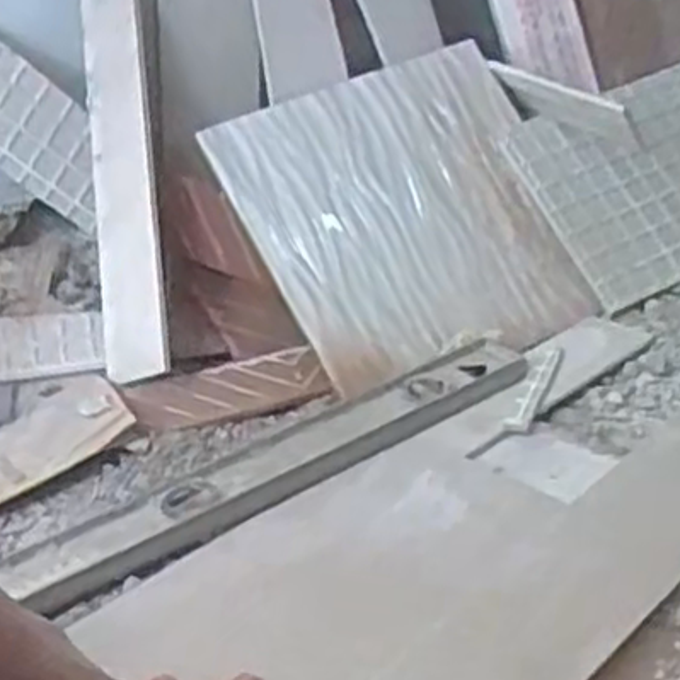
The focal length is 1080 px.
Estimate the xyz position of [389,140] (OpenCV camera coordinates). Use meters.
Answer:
(0.046, -0.183, 1.053)

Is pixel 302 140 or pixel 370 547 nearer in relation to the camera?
pixel 370 547

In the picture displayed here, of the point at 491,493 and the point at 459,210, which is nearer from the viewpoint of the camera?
the point at 491,493

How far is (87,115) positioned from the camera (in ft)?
3.541

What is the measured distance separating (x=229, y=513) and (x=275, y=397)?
0.180 meters

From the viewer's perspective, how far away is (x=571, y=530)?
28.74 inches

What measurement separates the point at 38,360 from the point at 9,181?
210 mm

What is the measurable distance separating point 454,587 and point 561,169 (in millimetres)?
521

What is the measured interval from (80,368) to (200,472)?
227 millimetres

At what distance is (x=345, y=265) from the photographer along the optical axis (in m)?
0.970

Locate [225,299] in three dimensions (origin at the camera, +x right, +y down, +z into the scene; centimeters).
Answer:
(-10.7, -3.6, 102.0)

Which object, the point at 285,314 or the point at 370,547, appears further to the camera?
the point at 285,314

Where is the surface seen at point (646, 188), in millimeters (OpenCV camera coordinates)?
(295, -142, 1078)

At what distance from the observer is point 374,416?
877mm

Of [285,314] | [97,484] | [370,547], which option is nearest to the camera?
[370,547]

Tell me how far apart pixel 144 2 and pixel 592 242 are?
47.7cm

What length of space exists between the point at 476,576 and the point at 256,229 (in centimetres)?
40.9

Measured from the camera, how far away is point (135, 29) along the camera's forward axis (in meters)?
1.021

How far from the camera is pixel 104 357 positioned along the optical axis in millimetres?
1010

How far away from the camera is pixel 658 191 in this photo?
3.547 ft

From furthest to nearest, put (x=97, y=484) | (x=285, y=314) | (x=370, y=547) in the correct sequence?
1. (x=285, y=314)
2. (x=97, y=484)
3. (x=370, y=547)

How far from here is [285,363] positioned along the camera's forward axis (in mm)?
978

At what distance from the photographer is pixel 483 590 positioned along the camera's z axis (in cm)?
68.4
